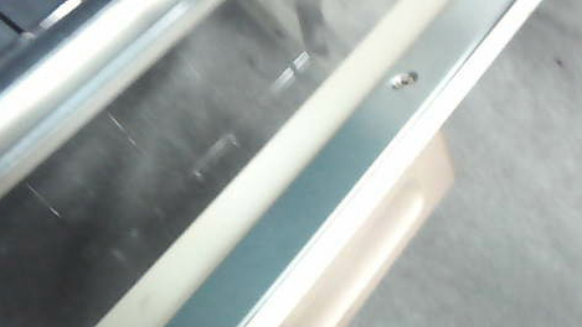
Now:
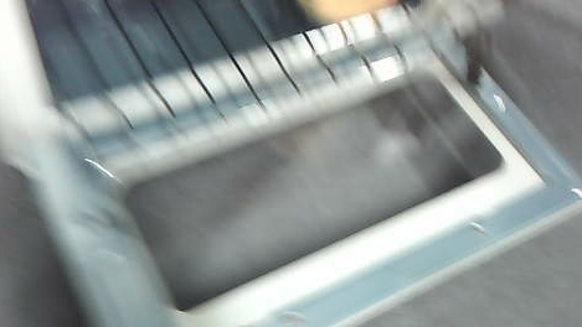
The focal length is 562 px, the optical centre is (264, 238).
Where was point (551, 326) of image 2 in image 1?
[531, 325]
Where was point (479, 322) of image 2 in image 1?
out of view
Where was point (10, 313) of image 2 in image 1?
out of view
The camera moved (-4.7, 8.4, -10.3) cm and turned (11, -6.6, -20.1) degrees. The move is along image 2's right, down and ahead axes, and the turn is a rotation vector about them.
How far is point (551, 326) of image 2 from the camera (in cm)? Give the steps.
In image 1: (531, 325)
Lens distortion: small
Without the rotation = (531, 325) rotated by (-11, 6.6, 20.1) degrees = (562, 561)
Disparity in y = 561 − 326 = 235 px
Pixels from centre = 561 − 238 = 323 px
Depth = (focal length × move down − pixels from centre × move ahead) / disparity = (562 × 8.4 − 323 × (-10.3)) / 235 = (4720.8 − (-3326.9)) / 235 = 8047.7 / 235 = 34.2 cm
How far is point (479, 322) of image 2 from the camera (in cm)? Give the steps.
In image 1: out of view, so can't triangulate
Depth ≈ 33.9 cm
